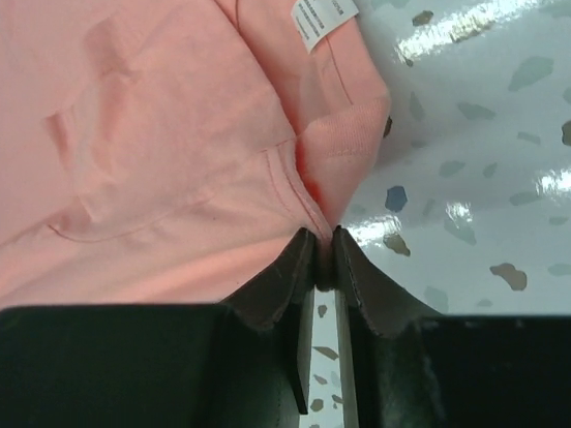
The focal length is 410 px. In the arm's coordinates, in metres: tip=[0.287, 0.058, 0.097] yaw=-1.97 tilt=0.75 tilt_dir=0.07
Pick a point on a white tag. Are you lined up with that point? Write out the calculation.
White tag: pixel (325, 7)
Spot straight below the gripper: (387, 187)
Error right in the image ≈ -0.030 m
Error up in the image ≈ 0.095 m
Image right, in the arm's axes = (cos(yaw), sin(yaw)) = (cos(-1.97), sin(-1.97)) = (-0.389, -0.921)
Image up, in the arm's axes = (-sin(yaw), cos(yaw)) = (0.921, -0.389)
Move = error right × image right + error up × image up = -0.030 × (-0.389, -0.921) + 0.095 × (0.921, -0.389) = (0.099, -0.009) m
Target = tip + move = (0.287, 0.058) + (0.099, -0.009) = (0.386, 0.049) m
Length of the move = √(0.099² + (-0.009)²) = 0.099 m
Lined up (within 0.02 m)? 0.099 ≥ 0.02, so no
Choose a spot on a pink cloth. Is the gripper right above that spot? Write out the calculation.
Pink cloth: pixel (171, 133)
Spot straight below the gripper: (387, 187)
Error right in the image ≈ -0.131 m
Error up in the image ≈ 0.028 m
Image right, in the arm's axes = (cos(yaw), sin(yaw)) = (cos(-1.97), sin(-1.97)) = (-0.389, -0.921)
Image up, in the arm's axes = (-sin(yaw), cos(yaw)) = (0.921, -0.389)
Move = error right × image right + error up × image up = -0.131 × (-0.389, -0.921) + 0.028 × (0.921, -0.389) = (0.077, 0.110) m
Target = tip + move = (0.287, 0.058) + (0.077, 0.110) = (0.364, 0.168) m
Length of the move = √(0.077² + 0.110²) = 0.134 m
Lined up (within 0.02 m)? 0.134 ≥ 0.02, so no
